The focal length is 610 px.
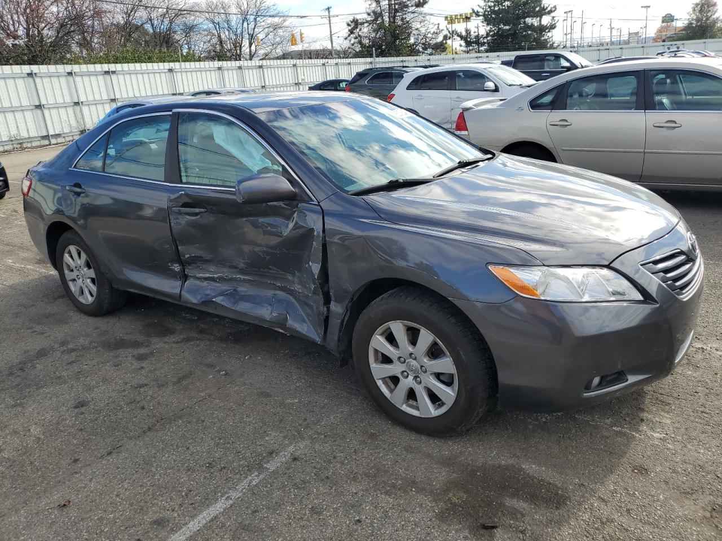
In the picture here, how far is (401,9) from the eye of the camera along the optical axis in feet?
187

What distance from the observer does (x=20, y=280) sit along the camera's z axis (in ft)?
19.5

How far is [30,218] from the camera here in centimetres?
511

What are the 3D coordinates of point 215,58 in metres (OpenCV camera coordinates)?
(-11.30, -16.42, 47.47)

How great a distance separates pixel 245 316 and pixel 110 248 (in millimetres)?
1389

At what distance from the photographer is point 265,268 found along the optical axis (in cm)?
355

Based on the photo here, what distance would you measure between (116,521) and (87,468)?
48cm

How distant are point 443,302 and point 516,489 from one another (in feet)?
2.82

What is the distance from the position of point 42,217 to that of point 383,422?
11.2 ft

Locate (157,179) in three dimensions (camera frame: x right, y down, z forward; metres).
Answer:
(-1.34, -0.60, 4.04)

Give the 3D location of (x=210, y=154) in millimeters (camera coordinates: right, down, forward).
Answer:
(-933, -717, 3787)

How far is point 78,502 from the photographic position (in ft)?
8.94

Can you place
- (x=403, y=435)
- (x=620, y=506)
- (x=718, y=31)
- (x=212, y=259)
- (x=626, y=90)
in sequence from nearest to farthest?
(x=620, y=506), (x=403, y=435), (x=212, y=259), (x=626, y=90), (x=718, y=31)

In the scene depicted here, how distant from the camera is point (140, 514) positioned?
2.62 m

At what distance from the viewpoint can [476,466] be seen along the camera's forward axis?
9.09 feet

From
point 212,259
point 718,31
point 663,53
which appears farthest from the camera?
point 718,31

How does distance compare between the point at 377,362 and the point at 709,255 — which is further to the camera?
the point at 709,255

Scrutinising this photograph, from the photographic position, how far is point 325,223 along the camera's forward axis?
125 inches

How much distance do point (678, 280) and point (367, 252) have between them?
57.0 inches

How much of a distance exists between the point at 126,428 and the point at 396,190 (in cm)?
193

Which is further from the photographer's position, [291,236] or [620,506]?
[291,236]

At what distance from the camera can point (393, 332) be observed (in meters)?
2.96
